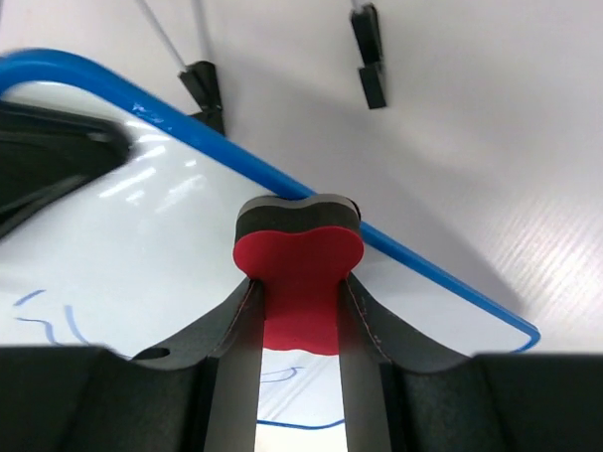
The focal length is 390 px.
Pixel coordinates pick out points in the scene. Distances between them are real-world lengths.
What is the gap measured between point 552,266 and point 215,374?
27.2 cm

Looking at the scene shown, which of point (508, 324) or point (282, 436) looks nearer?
point (508, 324)

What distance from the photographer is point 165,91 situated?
0.376 metres

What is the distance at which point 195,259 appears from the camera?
0.150 meters

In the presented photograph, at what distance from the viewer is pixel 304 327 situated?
0.487 ft

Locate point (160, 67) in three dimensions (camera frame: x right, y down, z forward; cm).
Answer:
(-13.6, -15.3, 37.6)

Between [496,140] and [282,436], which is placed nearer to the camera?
[496,140]

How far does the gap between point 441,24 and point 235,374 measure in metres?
0.286

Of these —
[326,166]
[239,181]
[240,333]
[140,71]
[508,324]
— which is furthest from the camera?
[140,71]

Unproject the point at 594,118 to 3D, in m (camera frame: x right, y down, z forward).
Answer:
(0.189, -0.069, 0.248)

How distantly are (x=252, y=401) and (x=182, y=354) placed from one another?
38 mm

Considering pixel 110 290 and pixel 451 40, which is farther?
pixel 451 40

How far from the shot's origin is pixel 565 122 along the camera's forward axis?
25.3 centimetres

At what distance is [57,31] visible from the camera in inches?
16.94

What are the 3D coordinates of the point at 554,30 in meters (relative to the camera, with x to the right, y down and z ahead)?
(0.164, -0.127, 0.251)

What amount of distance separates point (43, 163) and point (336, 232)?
80 mm

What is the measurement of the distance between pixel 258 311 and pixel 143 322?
8.8cm

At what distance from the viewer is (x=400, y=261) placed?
0.549 feet

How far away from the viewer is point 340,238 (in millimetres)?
123

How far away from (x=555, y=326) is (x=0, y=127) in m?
0.313

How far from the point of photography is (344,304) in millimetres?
113

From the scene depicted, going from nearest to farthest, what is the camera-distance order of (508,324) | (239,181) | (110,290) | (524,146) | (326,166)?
(239,181), (110,290), (508,324), (524,146), (326,166)

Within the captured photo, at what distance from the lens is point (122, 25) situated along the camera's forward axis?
0.390 m
